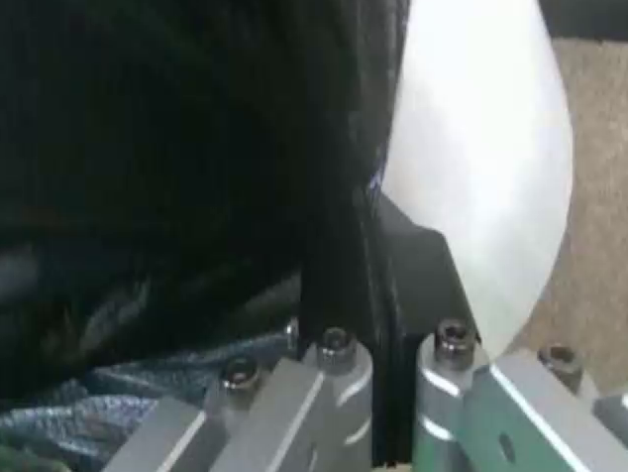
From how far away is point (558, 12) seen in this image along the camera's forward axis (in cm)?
53.4

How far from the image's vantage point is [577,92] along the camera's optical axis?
51.0 centimetres

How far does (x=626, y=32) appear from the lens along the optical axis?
50.5 cm

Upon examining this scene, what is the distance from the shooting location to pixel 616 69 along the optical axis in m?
0.502

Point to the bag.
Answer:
(95,104)

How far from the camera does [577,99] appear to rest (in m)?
0.508

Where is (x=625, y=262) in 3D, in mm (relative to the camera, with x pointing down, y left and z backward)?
(18, -278, -423)

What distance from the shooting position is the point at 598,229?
445mm

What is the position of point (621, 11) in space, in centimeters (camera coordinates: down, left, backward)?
(-17.9, -32.8, -49.8)

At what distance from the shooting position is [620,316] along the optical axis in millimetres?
408

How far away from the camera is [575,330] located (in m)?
0.419
